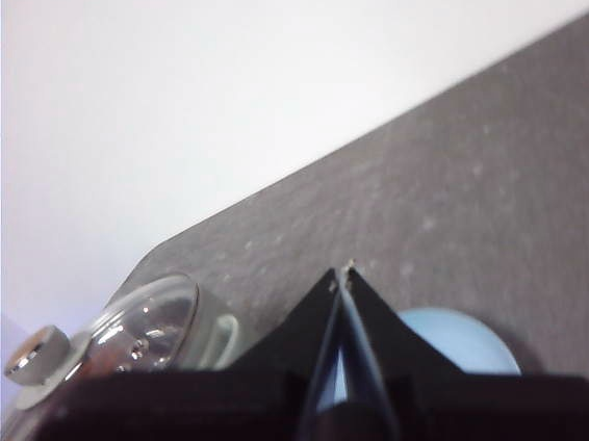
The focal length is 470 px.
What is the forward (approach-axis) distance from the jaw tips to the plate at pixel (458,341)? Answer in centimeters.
approximately 17.8 cm
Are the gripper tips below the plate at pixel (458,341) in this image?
no
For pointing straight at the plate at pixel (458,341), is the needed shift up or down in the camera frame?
down
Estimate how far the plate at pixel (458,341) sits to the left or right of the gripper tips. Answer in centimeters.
9.0 cm right
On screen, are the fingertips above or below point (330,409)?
above
